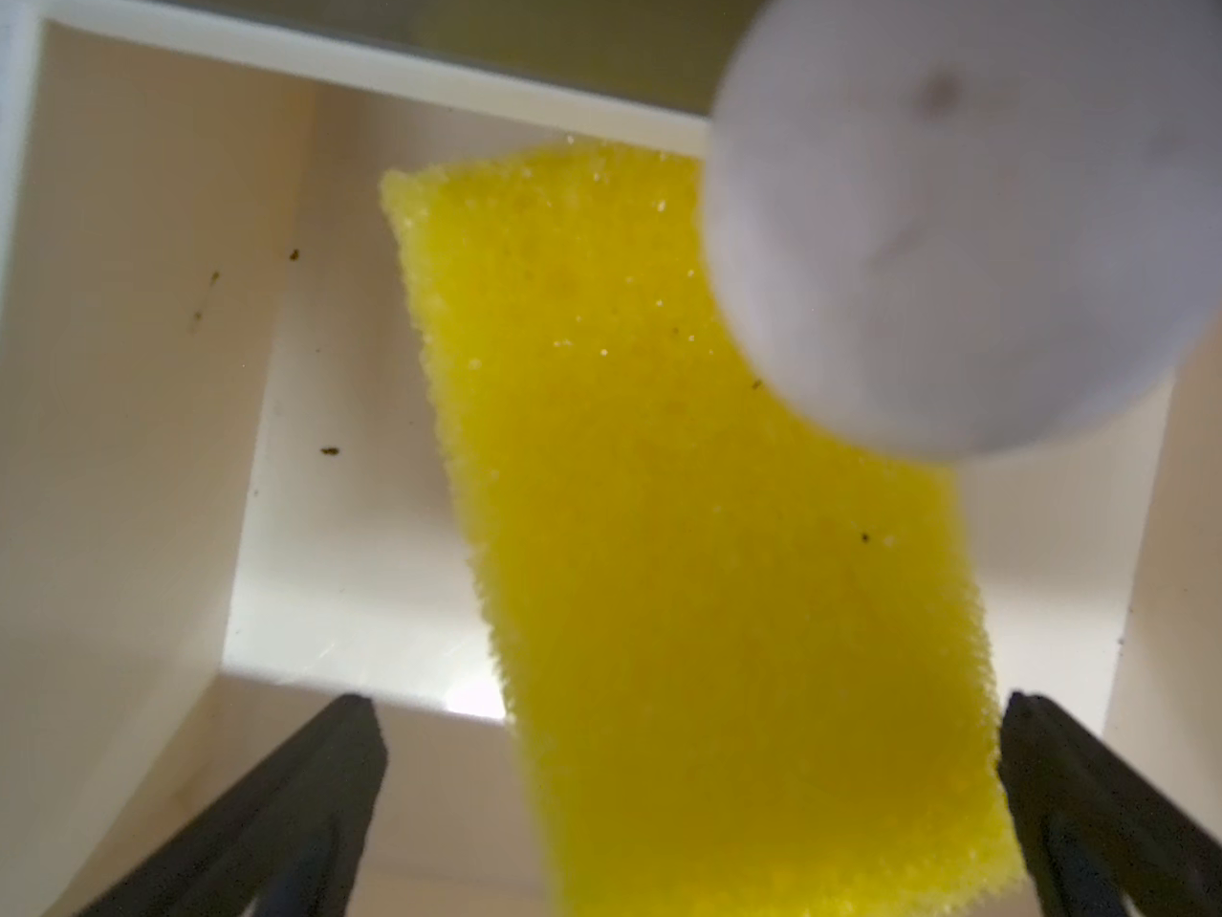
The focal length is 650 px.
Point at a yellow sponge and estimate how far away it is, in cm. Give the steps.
Pixel: (729, 584)
Opposite edges: (481, 596), (950, 484)
Span in pixels = sqrt((950 - 481)^2 + (596 - 484)^2) = 482 px
Actual span ≈ 6.8 cm
Depth = focal length * actual span / span in pixels = 650 * 6.8 / 482 = 9.2 cm
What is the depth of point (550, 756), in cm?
9.1
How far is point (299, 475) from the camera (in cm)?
13.0
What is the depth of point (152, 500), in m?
0.106
